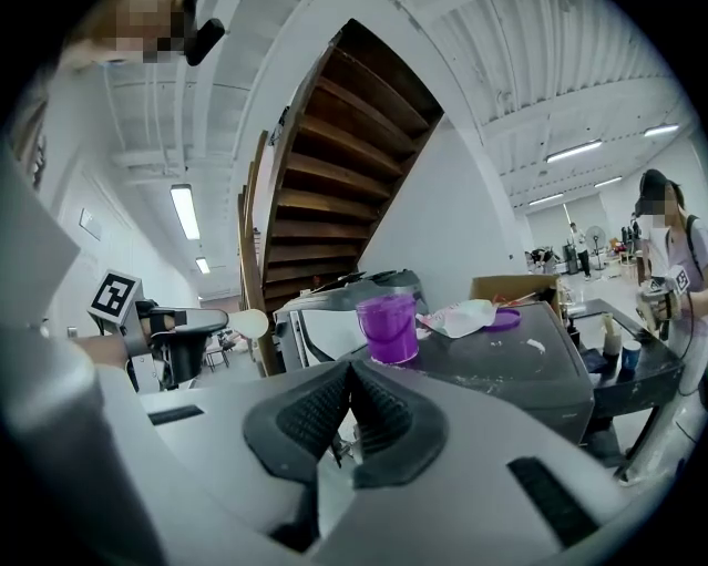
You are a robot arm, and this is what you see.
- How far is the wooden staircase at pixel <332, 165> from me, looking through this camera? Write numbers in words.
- One hundred nineteen centimetres
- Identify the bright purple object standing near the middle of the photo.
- It is a small plastic bucket.
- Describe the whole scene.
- A gripper with dark fingers points into a large white room with strip lights on the ceiling. A brown flight of stairs rises in the middle, and ahead are a purple container and other items on a dark surface. People are visible at the sides and in the background.
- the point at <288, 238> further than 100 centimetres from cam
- Yes
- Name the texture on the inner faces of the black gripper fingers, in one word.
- Ridged
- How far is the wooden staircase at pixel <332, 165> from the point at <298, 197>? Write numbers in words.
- Thirty-nine centimetres
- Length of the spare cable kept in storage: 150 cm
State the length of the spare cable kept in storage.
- The spare cable is 150 cm long.
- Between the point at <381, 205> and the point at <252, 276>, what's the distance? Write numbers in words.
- One hundred sixty-one centimetres
